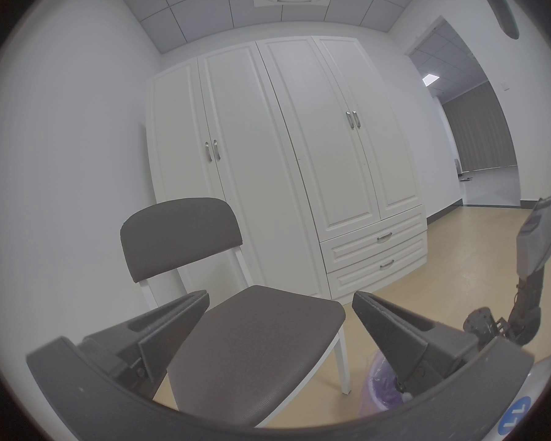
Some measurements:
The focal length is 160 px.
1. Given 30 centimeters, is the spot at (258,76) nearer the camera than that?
Nope.
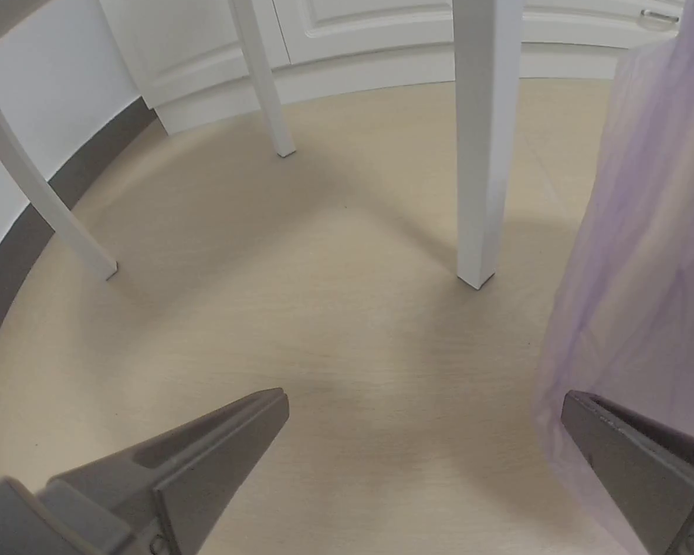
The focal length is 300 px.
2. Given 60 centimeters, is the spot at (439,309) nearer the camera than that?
Yep.
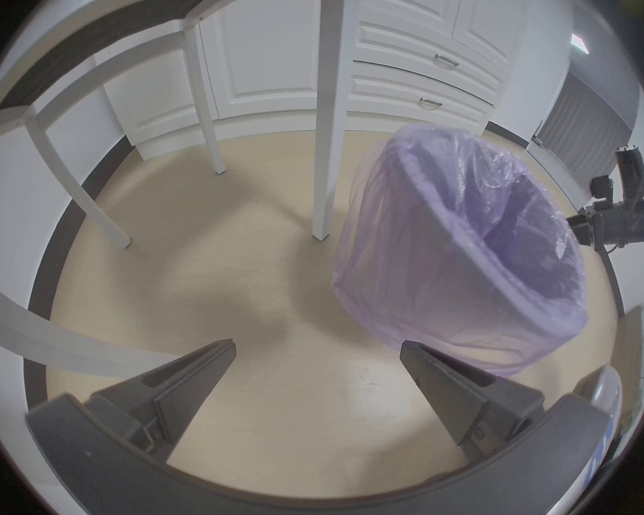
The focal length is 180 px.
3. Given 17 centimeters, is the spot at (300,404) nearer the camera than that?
Nope.
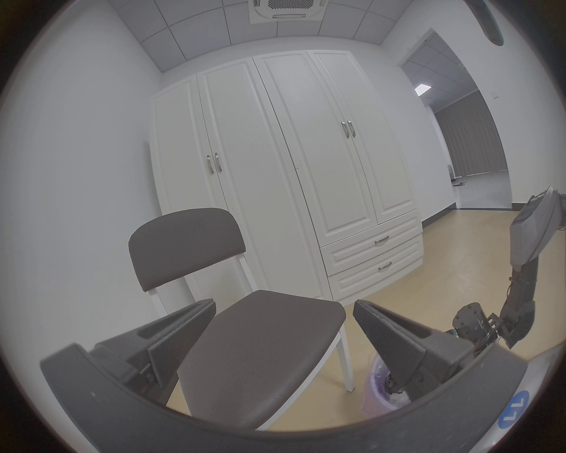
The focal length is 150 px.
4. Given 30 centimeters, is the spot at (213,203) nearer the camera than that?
Nope.
